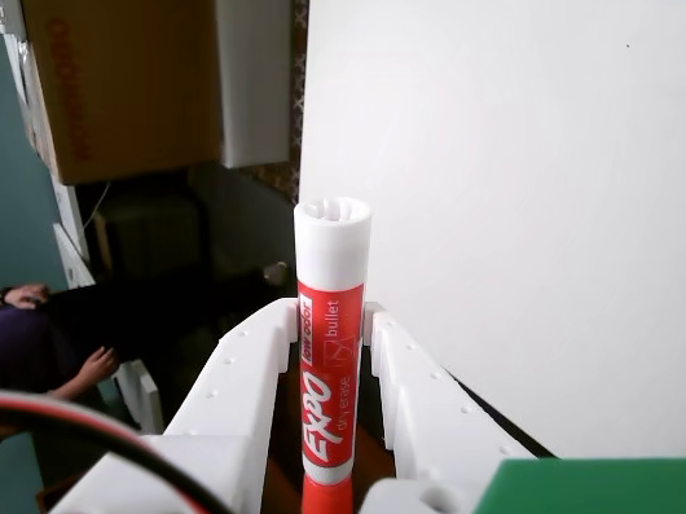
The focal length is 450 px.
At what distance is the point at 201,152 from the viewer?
74.8 cm

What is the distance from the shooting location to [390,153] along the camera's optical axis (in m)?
0.42

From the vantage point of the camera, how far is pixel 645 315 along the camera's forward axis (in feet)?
0.96

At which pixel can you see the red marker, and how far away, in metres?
(330,379), 0.150 metres

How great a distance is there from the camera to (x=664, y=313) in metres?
0.28

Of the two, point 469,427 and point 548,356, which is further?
point 548,356

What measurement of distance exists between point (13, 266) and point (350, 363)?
3.09m

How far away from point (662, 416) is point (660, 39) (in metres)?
0.23

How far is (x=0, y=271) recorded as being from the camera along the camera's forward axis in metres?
2.54

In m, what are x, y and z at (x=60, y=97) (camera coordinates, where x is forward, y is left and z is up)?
(0.586, 0.373, 0.210)

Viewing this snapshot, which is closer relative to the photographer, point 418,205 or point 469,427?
point 469,427

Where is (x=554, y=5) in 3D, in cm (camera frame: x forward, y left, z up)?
(28.2, -13.2, 15.7)

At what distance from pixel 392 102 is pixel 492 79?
98mm

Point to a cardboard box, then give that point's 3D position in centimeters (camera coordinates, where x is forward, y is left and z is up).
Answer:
(118, 55), at (60.6, 30.6, 27.5)

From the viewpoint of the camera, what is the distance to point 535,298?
0.35m

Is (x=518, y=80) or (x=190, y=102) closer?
(x=518, y=80)

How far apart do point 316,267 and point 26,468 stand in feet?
8.69

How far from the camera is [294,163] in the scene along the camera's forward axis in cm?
80.5

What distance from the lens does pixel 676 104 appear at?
250mm
